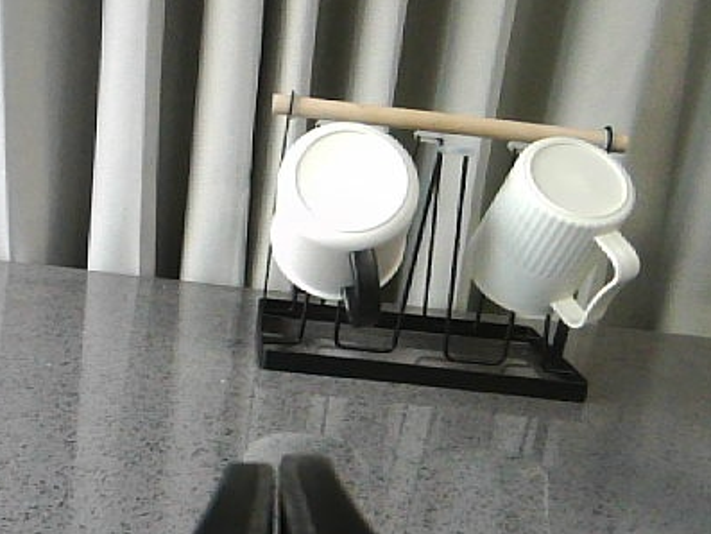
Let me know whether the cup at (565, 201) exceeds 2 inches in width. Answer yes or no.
Yes.
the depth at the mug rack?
26.2 inches.
